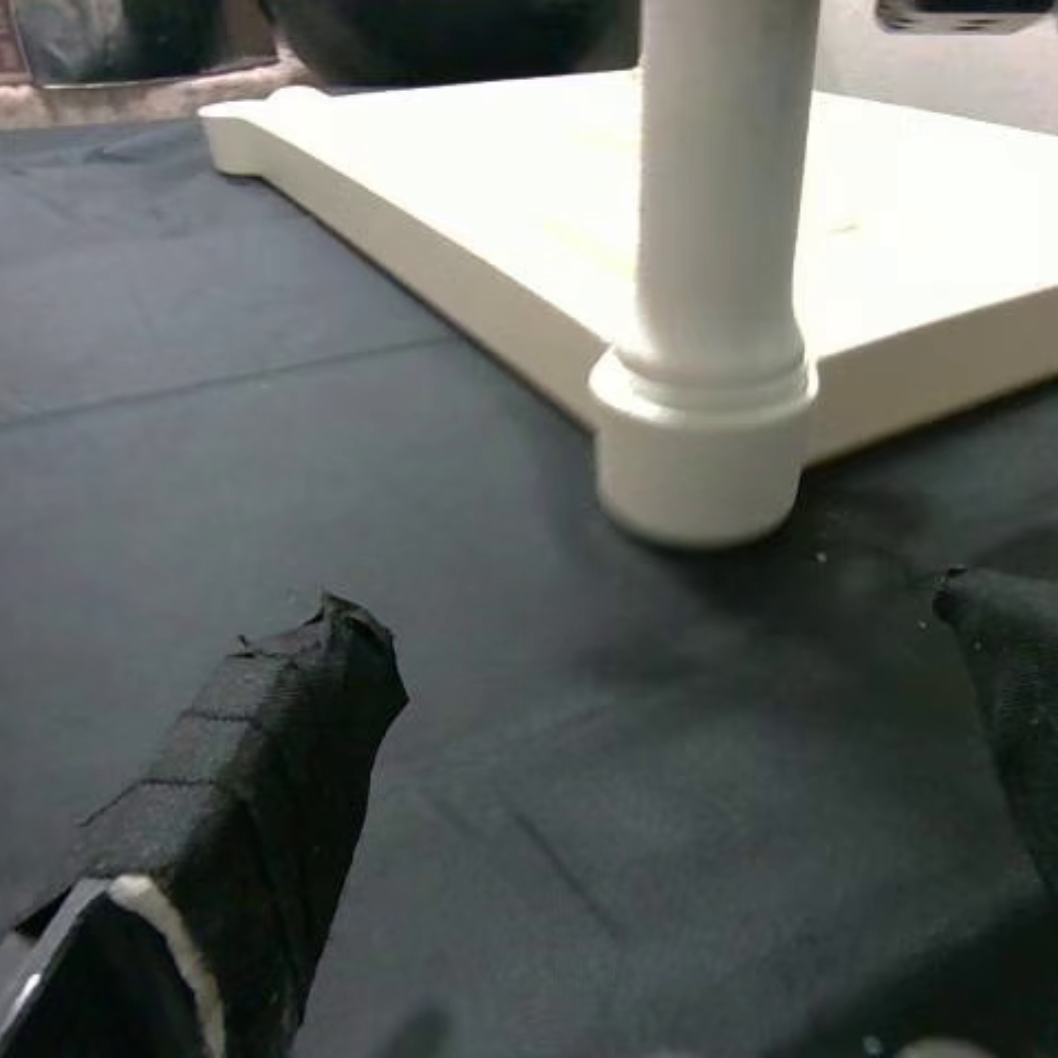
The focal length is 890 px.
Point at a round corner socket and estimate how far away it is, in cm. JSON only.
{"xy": [695, 463], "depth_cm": 17.5}
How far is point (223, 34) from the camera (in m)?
1.002
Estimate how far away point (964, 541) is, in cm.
20.9
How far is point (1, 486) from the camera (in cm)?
22.7
